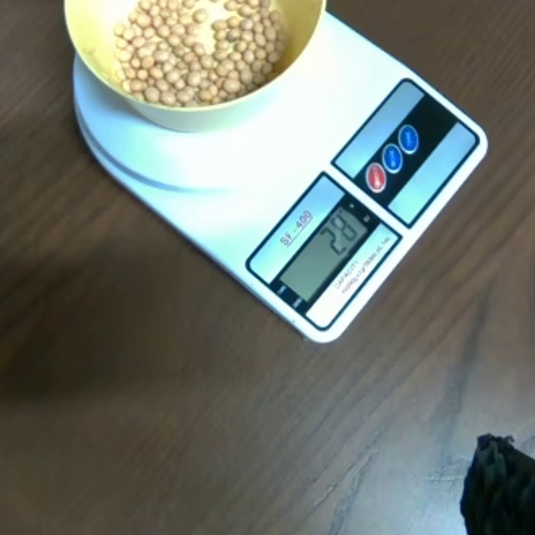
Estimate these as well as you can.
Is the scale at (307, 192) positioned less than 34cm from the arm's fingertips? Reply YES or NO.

YES

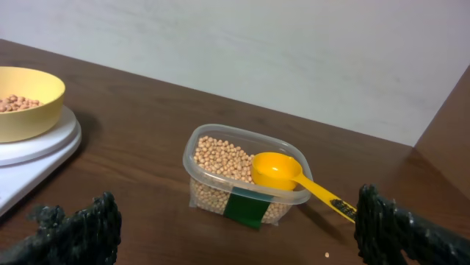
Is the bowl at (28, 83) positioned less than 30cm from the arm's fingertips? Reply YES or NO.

NO

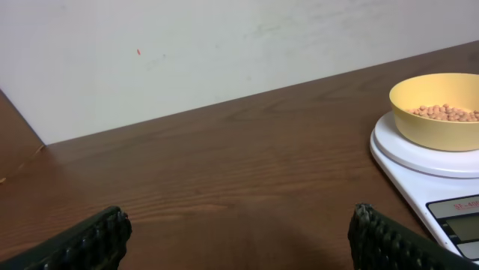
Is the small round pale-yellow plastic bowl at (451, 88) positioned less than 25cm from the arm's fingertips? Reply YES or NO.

NO

